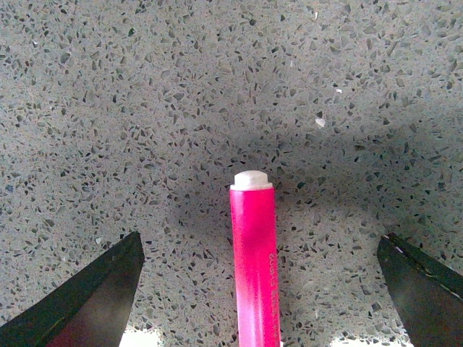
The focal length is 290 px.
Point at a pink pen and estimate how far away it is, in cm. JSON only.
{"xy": [255, 260], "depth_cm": 9.8}
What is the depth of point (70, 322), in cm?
6.4
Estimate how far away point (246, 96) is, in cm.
10.8
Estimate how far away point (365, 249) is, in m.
0.103
